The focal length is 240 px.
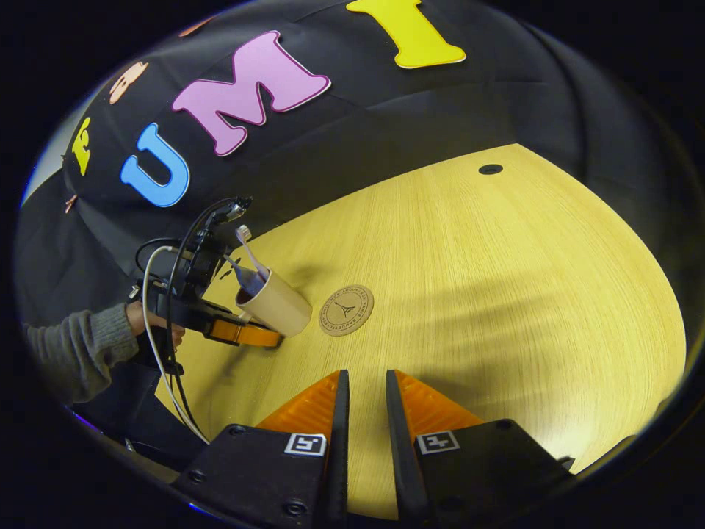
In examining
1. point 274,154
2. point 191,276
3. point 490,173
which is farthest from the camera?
point 274,154

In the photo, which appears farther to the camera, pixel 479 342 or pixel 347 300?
pixel 347 300

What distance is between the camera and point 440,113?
399 millimetres

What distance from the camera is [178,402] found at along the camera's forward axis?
37.5 centimetres

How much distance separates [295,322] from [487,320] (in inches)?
9.96

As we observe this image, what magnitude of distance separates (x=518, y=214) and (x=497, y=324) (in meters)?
0.189

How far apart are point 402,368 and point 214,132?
2.262 feet

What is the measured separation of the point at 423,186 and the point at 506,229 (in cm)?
24.8

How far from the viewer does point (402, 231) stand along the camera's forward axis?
1.266ft

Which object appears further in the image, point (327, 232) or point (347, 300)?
point (327, 232)

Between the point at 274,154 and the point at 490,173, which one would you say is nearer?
the point at 490,173

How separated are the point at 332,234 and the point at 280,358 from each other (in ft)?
1.032

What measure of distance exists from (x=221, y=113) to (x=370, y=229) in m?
0.502

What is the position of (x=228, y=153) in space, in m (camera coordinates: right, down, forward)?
(-0.330, -0.339, 0.503)

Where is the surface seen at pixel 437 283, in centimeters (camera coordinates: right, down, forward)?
(10.1, 2.5, 26.8)

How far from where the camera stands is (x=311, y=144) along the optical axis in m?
0.500

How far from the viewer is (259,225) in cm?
74.9

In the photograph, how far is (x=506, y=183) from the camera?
326 millimetres

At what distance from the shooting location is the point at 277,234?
714 millimetres

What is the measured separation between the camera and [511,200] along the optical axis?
0.292 m

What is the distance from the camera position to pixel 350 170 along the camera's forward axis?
566 millimetres

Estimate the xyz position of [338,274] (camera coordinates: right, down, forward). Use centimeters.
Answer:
(-2.3, 1.9, 39.3)

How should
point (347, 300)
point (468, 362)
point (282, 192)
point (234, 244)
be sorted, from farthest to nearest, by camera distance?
1. point (234, 244)
2. point (282, 192)
3. point (347, 300)
4. point (468, 362)
